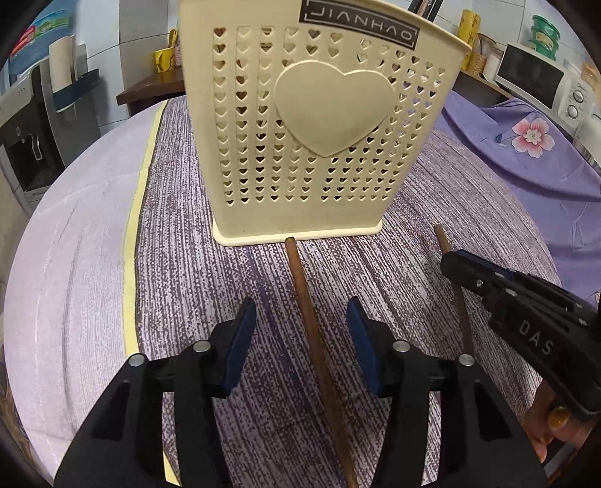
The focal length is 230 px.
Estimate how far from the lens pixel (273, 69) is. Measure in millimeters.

72 millimeters.

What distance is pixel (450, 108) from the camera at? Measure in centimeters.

51.0 centimeters.

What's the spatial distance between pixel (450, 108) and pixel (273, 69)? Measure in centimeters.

73.1 centimeters.

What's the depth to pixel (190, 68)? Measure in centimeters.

6.3 centimeters.

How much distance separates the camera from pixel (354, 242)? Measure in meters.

0.170 meters.

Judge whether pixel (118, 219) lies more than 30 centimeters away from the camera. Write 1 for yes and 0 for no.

0

